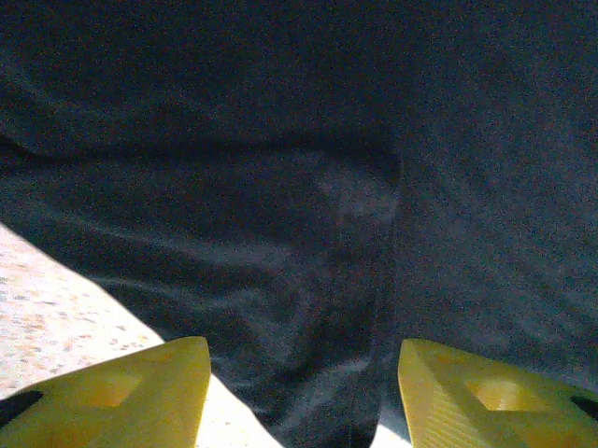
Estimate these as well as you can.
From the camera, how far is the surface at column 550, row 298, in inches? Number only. 7.7
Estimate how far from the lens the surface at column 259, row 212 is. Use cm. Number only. 15.2
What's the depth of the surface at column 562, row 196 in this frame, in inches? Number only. 6.8
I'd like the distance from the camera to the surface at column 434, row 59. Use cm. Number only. 14.2
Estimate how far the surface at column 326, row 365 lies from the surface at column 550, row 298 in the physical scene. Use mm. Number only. 127
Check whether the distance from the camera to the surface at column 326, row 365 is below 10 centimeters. No
